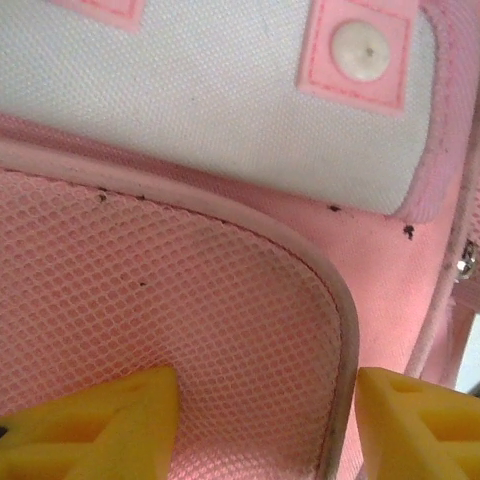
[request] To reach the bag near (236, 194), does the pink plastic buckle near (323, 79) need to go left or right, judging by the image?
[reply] Left
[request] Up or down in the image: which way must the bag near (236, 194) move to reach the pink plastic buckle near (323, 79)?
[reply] Up
